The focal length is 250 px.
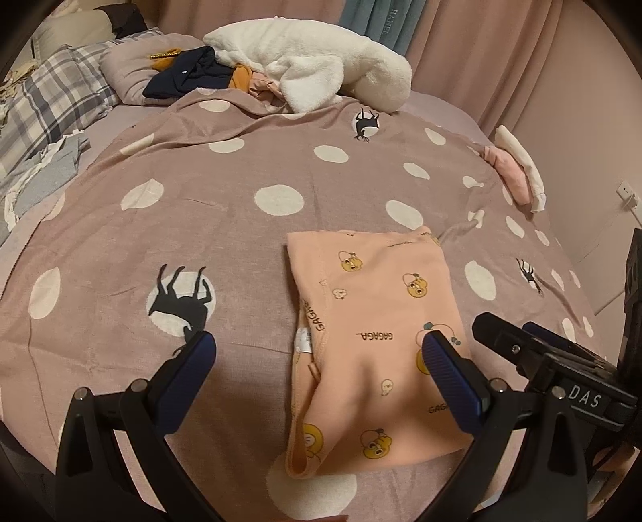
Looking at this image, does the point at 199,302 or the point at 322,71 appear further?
the point at 322,71

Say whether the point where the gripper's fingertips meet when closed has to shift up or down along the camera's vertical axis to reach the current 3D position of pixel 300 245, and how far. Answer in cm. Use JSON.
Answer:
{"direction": "up", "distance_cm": 5.2}

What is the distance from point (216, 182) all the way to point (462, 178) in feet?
1.840

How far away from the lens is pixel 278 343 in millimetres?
191

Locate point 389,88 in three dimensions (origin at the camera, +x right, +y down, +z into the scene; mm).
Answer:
(160, -414, 462)

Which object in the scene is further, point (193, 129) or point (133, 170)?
point (193, 129)

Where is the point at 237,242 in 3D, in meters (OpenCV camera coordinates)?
(-0.088, -0.022, 0.248)

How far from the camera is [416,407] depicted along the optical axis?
15.2cm

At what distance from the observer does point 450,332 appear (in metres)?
0.192

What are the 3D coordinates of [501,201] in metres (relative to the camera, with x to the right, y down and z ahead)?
(0.501, -0.172, 0.539)

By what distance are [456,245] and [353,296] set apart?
241mm

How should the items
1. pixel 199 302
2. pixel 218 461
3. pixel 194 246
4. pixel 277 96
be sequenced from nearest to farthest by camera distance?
1. pixel 218 461
2. pixel 199 302
3. pixel 194 246
4. pixel 277 96

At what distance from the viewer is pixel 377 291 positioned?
21.0 centimetres

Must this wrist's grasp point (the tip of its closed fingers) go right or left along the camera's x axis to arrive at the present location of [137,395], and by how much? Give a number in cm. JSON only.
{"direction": "left", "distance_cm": 5.7}

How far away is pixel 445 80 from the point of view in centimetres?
94.3

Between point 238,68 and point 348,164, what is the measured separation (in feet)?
1.270

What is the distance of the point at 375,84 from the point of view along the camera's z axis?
18.14 inches

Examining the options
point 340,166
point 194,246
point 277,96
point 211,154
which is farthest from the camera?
point 277,96

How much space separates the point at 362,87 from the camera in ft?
1.604

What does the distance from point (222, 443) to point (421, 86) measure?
1509mm

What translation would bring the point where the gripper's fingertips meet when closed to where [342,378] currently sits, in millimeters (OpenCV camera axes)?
(14, 43, 25)

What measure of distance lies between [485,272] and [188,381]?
15.66 inches

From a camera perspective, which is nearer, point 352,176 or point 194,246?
point 194,246

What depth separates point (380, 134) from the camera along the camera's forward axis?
0.517 meters

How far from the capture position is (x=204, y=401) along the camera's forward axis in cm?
14.5

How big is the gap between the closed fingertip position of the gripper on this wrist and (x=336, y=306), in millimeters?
61

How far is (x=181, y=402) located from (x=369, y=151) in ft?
1.721
